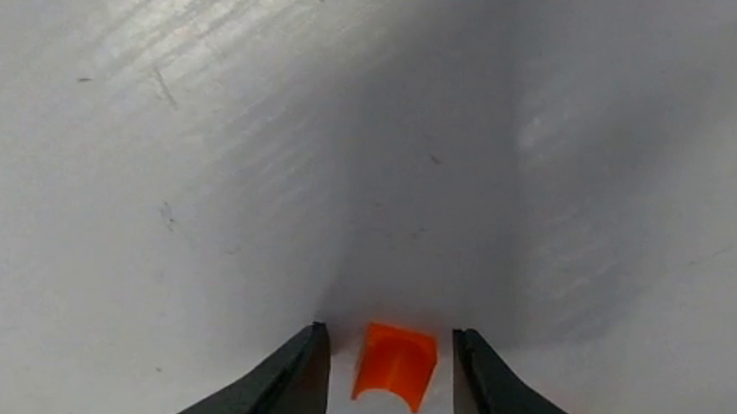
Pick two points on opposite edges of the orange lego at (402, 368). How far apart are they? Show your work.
Physical size ≈ 1.6 cm
Edges: (361, 359), (430, 375)
Size in pixels = √((430 - 361)² + (375 - 359)²) = 71 px
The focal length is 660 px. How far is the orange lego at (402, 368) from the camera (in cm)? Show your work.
Distance = focal length · physical size / size in pixels = 660 · 1.6 / 71 = 14.9 cm
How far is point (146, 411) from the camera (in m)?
0.16
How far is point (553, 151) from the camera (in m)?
0.13
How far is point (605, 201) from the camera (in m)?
0.14
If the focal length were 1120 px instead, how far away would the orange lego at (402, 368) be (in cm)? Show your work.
Distance = focal length · physical size / size in pixels = 1120 · 1.6 / 71 = 25.2 cm
